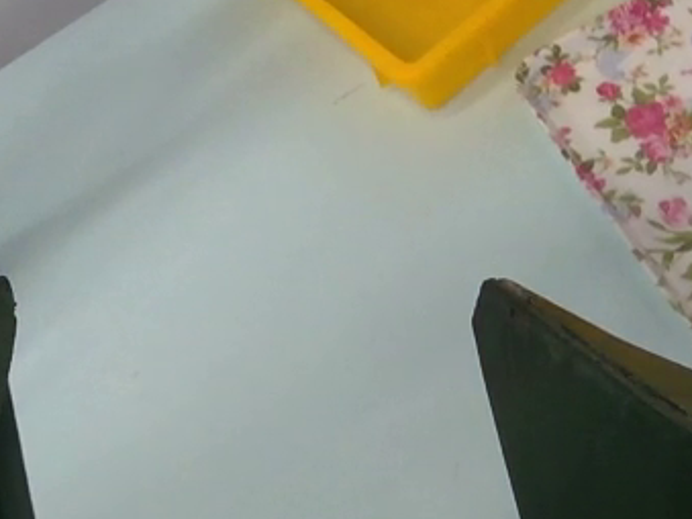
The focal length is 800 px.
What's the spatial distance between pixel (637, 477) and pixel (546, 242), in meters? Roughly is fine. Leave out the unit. 0.40
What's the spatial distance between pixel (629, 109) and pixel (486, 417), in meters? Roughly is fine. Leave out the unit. 0.21
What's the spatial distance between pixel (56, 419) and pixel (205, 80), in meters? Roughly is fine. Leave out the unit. 0.28
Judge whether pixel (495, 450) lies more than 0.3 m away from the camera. yes
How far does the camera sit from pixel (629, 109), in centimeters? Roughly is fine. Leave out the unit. 50
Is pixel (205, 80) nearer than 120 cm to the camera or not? yes
